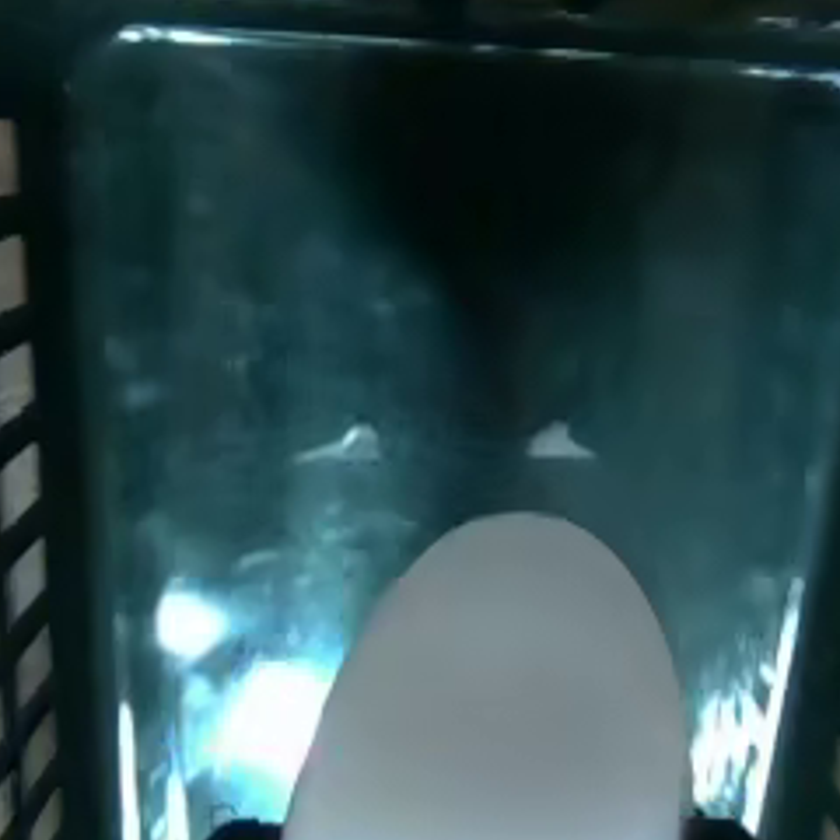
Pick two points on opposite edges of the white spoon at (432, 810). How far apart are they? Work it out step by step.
True span ≈ 3.2 cm
Edges: (288, 810), (691, 810)
Span in the image = 691 - 288 = 403 px
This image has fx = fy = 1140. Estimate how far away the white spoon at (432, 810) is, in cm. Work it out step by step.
Distance from the camera = focal length × true span / span in the image = 1140 × 3.2 / 403 = 9.1 cm
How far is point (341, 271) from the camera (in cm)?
14.0
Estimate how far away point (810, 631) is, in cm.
15.8
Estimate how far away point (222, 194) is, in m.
0.135
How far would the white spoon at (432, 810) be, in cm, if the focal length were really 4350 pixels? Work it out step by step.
Distance from the camera = focal length × true span / span in the image = 4350 × 3.2 / 403 = 34.5 cm
